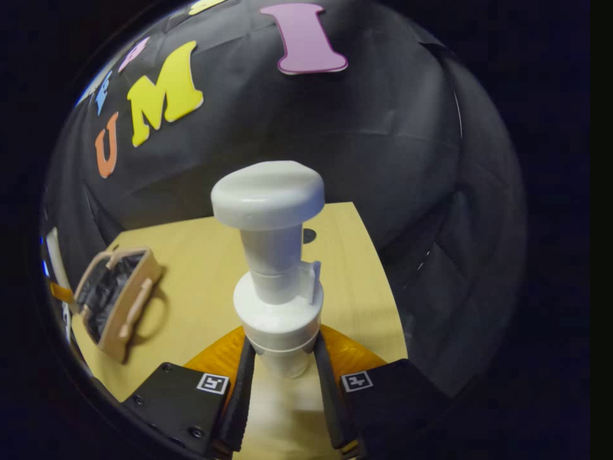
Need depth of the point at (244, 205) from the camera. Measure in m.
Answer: 0.055
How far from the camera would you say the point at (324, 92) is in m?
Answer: 0.449
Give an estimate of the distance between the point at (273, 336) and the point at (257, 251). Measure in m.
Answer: 0.047
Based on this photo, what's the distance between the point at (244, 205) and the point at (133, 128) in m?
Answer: 0.804
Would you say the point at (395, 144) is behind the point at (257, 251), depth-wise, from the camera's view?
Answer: yep
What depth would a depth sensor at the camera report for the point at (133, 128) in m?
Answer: 0.456
